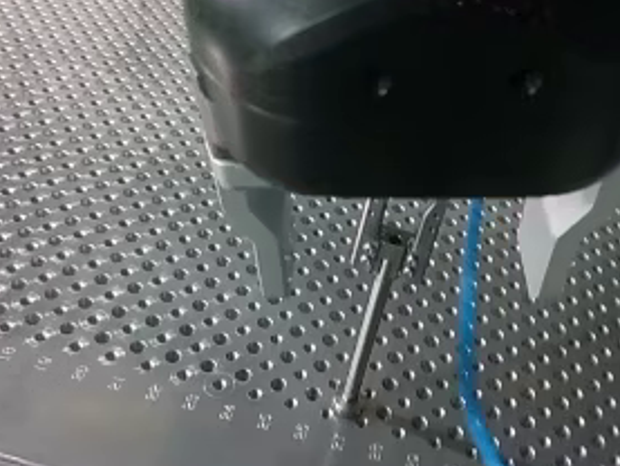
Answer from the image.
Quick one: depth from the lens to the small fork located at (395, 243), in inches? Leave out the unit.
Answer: 11.3
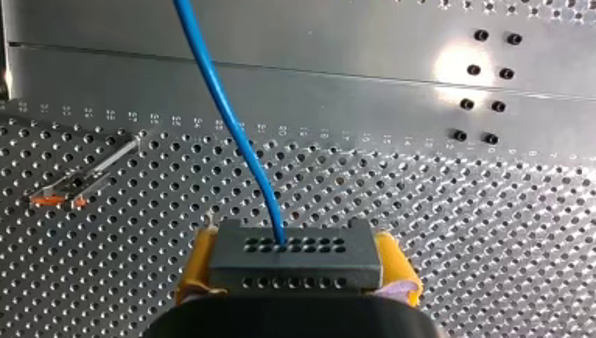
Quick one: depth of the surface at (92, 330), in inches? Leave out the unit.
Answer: 19.6
